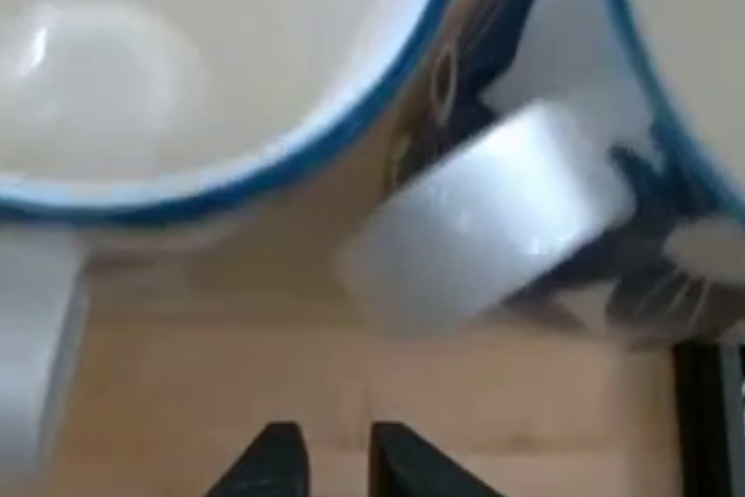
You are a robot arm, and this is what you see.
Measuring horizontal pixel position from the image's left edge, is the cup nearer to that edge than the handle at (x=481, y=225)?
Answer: No
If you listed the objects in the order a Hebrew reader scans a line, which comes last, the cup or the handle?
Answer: The handle
